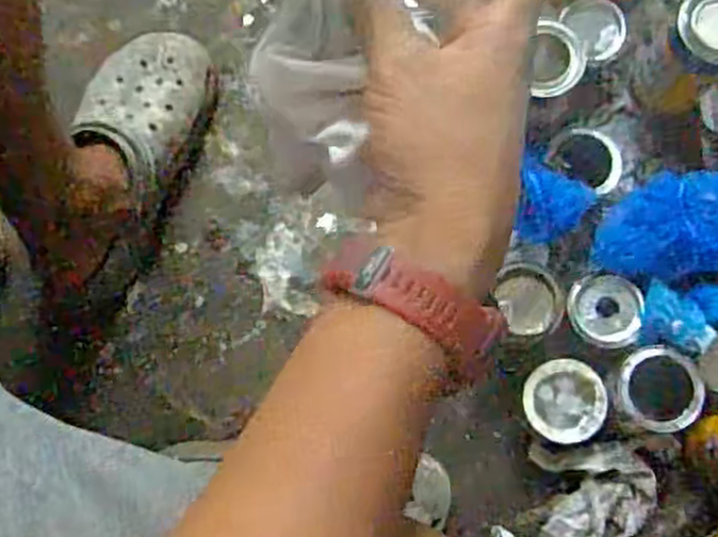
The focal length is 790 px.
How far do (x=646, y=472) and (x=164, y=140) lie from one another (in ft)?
1.82

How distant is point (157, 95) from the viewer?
0.79m

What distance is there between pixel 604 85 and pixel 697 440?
384mm

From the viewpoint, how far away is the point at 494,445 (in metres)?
0.75

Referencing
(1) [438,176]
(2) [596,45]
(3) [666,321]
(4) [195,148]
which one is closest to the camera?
(1) [438,176]

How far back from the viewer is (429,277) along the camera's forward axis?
293 millimetres

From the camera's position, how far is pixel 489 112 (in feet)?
1.01

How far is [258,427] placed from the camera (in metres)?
0.31

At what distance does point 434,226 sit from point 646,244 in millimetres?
456

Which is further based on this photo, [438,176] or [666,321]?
[666,321]

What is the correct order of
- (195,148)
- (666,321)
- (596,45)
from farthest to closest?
(195,148) → (596,45) → (666,321)

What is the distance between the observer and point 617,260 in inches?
27.66

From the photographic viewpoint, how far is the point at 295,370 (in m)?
0.31

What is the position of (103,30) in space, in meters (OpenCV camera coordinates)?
(-0.273, -0.255, 0.877)

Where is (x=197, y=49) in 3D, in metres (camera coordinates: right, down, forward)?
(-0.161, -0.220, 0.813)

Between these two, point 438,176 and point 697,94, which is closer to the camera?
point 438,176

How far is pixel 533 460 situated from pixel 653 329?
17.2cm

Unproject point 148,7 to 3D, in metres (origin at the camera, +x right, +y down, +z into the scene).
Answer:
(-0.225, -0.279, 0.875)

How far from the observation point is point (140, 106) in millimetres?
784

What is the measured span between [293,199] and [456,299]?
55.1cm

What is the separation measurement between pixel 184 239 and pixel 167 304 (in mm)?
68

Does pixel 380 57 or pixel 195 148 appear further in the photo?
pixel 195 148

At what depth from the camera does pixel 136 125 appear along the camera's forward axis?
2.509 feet
